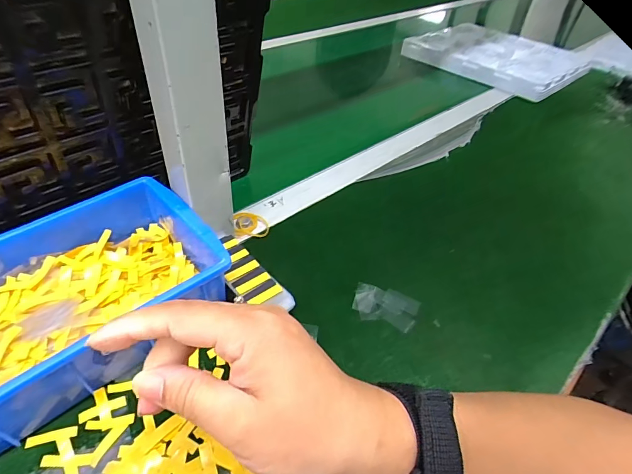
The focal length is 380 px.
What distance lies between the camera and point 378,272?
371 mm

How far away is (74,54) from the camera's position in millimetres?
253

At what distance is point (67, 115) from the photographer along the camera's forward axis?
10.92 inches

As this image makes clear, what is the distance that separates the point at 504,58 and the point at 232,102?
0.64 meters

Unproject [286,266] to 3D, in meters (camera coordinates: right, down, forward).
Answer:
(-0.028, 0.029, 0.366)

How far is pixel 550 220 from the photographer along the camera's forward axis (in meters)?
0.39

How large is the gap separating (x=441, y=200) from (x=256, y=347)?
34.2 centimetres

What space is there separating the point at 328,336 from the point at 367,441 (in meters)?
0.15

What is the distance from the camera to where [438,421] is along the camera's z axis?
0.572 feet

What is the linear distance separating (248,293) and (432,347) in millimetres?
160

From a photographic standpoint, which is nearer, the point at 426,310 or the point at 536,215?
the point at 426,310

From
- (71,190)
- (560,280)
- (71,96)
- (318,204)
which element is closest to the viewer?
(71,96)

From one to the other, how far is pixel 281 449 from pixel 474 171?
436mm

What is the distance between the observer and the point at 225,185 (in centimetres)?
33.2

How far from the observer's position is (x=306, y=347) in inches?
6.60

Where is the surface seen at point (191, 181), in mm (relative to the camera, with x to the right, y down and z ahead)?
(-101, -45, 307)

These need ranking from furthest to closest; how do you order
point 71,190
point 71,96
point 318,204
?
1. point 318,204
2. point 71,190
3. point 71,96

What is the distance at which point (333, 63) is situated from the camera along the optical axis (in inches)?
31.87

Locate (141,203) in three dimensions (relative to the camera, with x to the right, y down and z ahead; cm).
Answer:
(-16.1, -3.0, 35.1)

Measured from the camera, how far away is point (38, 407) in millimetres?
261

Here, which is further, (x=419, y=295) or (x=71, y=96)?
(x=419, y=295)

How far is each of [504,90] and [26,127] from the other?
74.6 cm
